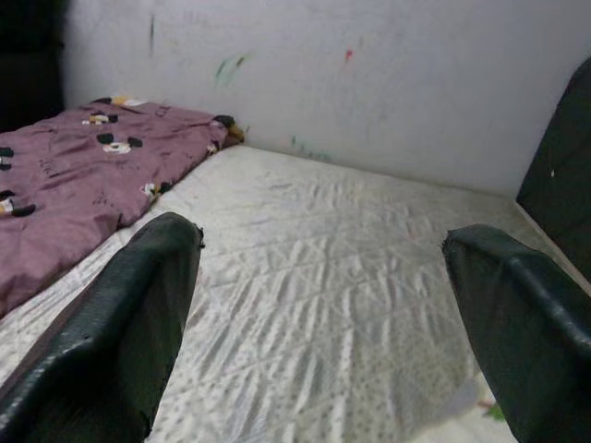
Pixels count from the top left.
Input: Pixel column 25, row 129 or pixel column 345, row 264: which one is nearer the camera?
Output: Pixel column 345, row 264.
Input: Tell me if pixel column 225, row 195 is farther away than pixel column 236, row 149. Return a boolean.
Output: False
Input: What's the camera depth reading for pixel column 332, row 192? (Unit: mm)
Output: 1139 mm.
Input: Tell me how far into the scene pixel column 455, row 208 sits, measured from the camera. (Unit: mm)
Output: 1154 mm.
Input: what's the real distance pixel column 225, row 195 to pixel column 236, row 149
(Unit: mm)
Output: 375 mm.
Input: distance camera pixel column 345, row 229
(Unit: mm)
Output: 951 mm.
